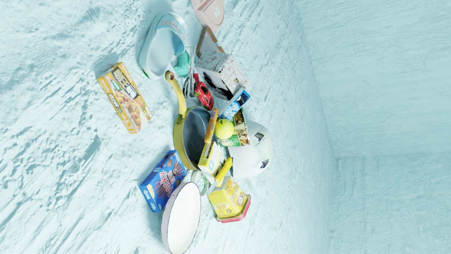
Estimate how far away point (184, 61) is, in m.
0.965
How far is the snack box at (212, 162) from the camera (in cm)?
98.9
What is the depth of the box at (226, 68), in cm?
111.0
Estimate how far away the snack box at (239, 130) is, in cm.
110.8
